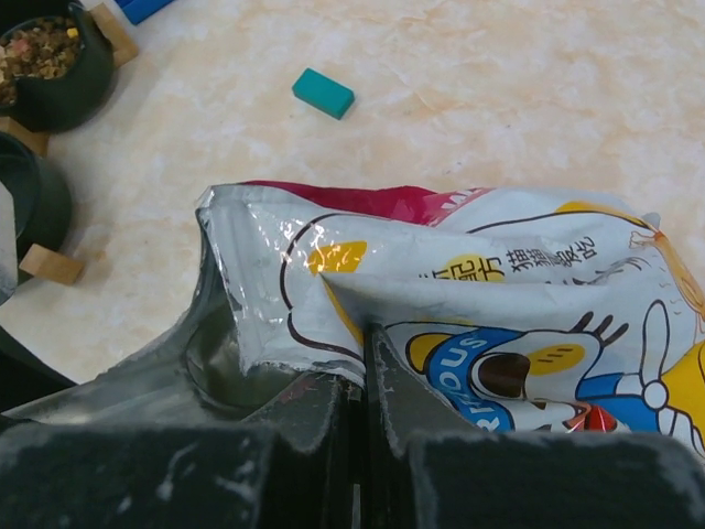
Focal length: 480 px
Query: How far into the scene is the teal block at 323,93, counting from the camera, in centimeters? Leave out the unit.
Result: 41.4
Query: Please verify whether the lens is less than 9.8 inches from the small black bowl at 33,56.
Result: no
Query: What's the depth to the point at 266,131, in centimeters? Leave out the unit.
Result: 42.4
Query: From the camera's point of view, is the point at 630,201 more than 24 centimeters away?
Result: yes
